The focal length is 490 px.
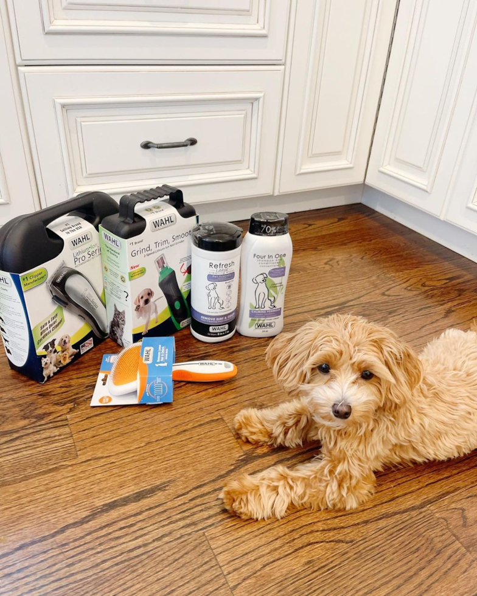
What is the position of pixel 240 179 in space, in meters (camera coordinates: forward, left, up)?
(1.49, 0.00, 0.36)

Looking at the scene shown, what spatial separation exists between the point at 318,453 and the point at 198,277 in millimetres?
426

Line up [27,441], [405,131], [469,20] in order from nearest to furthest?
[27,441]
[469,20]
[405,131]

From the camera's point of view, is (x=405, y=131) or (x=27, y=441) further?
(x=405, y=131)

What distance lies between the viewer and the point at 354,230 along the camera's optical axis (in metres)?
1.67

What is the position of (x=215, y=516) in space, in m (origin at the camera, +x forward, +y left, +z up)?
(0.74, 0.03, -0.33)

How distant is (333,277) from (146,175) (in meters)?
0.59

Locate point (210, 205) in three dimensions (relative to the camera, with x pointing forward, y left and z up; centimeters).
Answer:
(157, 9, 29)

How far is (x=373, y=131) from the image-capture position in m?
1.65

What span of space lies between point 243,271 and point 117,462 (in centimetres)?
46

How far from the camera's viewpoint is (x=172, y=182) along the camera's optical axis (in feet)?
4.56

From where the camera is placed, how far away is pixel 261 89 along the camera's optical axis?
1390 mm

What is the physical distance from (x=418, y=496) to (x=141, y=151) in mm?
1037

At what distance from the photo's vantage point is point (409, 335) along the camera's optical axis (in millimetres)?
1160

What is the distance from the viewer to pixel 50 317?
3.04 ft

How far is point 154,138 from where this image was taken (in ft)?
4.31

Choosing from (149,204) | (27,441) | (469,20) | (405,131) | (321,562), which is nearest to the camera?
(321,562)

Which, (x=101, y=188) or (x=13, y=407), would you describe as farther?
(x=101, y=188)

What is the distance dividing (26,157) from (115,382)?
0.64m

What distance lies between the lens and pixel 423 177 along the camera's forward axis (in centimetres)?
150

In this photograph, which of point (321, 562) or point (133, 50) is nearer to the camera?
point (321, 562)

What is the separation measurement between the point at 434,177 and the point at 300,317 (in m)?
0.64

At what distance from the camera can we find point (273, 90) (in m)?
1.41
